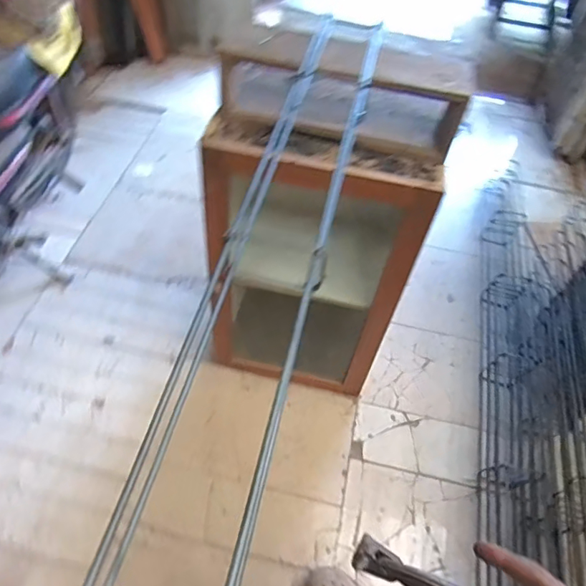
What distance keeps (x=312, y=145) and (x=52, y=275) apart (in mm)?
1339

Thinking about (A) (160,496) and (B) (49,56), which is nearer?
(A) (160,496)

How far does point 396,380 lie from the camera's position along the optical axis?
67.62 inches

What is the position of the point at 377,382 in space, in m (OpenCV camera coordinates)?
(0.292, 0.310, 1.698)

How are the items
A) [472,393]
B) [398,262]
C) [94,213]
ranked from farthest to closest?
[94,213] > [472,393] > [398,262]

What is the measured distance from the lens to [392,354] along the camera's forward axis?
1.770 meters

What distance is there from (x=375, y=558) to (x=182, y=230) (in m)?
2.007

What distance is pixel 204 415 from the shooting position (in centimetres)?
157.0

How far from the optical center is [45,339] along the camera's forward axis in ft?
5.692

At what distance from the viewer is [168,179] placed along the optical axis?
243.7 centimetres

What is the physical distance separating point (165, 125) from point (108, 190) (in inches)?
28.68

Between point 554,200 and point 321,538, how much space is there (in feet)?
6.427

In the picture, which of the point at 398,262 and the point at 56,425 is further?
the point at 56,425

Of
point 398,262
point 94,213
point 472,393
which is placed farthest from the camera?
point 94,213

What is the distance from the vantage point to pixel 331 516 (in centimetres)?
143.1

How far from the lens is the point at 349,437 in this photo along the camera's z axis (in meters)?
1.576

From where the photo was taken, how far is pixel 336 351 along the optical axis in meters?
1.623

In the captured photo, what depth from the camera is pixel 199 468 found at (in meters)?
1.490

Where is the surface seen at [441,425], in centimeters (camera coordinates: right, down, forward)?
(49.3, 43.9, 162.2)

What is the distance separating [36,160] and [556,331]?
1936 mm

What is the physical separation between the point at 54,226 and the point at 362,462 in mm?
1445

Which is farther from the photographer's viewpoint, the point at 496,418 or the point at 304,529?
the point at 496,418

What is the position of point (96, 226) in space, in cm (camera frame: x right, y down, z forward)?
(-83.4, -28.1, 207.2)
